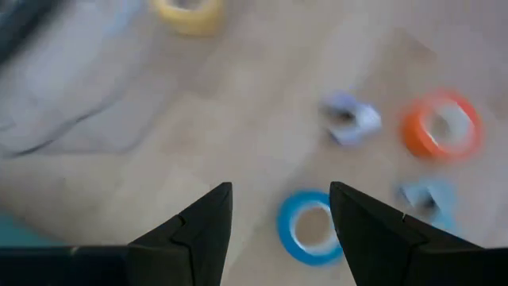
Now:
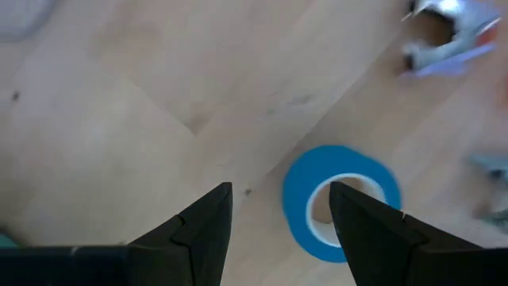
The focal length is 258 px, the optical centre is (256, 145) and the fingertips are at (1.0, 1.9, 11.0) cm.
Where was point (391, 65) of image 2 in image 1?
[326, 140]
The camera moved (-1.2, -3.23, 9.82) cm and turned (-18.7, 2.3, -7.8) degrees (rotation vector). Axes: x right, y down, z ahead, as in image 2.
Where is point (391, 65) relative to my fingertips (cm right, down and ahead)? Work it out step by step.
In image 1: (326, 140)
Lens distortion: small
With the camera's turn undone = (326, 140) rotated by (18.7, -2.3, 7.8) degrees = (324, 63)
Shift in x = 324 - 391 = -67 px
Pixels from centre = 324 - 256 = 68 px
Depth = (focal length * move right - pixels from centre * move ahead) / shift = (258 * (-1.2) - 68 * 9.82) / (-67) = (-309.6 - 667.76) / (-67) = -977.36 / (-67) = 14.6 cm
Right of the camera: about 7.8 cm
Down from the camera: about -4.6 cm
From the fingertips = (right, down, depth) - fingertips = (7.8, -4.6, 14.6) - (1.0, 1.9, 11.0) = (6.8, -6.5, 3.6) cm
Between the fingers? no
